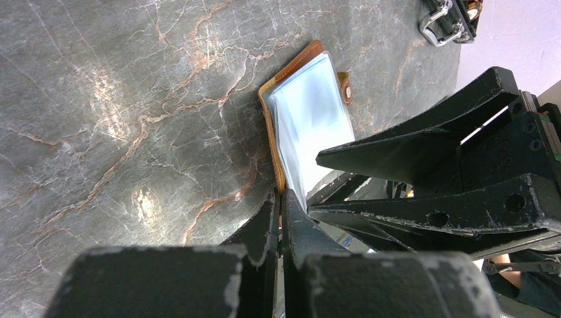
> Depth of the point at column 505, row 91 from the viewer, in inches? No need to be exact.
around 6 inches
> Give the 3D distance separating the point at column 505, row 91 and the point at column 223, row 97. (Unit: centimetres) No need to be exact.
around 15 centimetres
